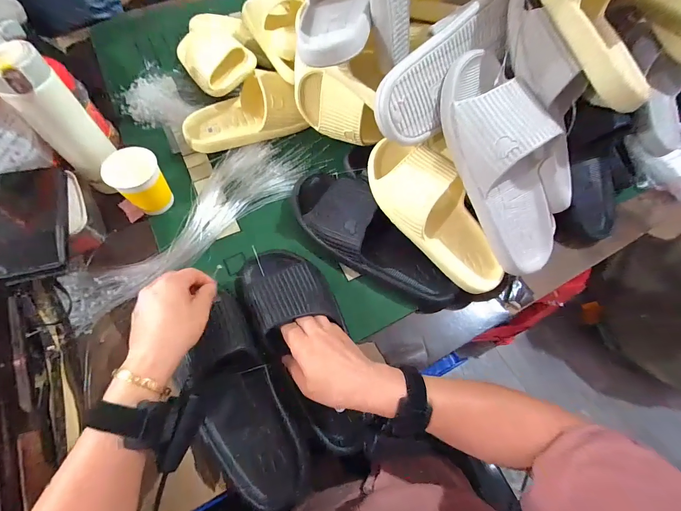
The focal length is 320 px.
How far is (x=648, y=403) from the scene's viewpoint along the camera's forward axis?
1175 millimetres

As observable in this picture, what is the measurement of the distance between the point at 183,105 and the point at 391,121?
0.440m

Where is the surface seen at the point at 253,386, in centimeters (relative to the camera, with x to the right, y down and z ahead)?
(-10.5, 15.9, 39.1)

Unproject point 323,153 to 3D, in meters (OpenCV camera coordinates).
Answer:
(-0.030, -0.181, 0.570)

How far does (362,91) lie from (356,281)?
0.870 feet

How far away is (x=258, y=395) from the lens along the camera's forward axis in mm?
390

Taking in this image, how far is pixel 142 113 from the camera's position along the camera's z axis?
1.911 feet

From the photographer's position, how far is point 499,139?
0.358 meters

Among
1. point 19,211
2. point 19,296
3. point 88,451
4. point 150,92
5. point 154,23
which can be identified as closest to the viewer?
point 88,451

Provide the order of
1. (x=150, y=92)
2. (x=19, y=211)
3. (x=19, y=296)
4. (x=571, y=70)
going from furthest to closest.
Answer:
(x=150, y=92) > (x=19, y=211) > (x=19, y=296) > (x=571, y=70)

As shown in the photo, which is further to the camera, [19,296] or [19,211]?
[19,211]

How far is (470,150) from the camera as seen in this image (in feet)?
1.228

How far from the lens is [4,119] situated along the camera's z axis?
1.518ft

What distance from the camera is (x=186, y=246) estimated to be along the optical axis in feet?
1.554

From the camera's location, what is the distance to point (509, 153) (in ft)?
1.169

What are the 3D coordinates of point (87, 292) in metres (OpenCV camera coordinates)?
(-0.354, 0.051, 0.452)

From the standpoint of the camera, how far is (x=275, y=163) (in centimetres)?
55.7

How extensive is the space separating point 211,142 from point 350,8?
29.9 cm

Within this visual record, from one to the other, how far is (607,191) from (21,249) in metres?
0.911

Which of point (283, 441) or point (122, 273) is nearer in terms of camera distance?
point (283, 441)

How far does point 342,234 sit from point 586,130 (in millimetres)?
385

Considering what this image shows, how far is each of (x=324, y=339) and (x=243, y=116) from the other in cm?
43.6

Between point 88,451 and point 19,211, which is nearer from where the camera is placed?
point 88,451
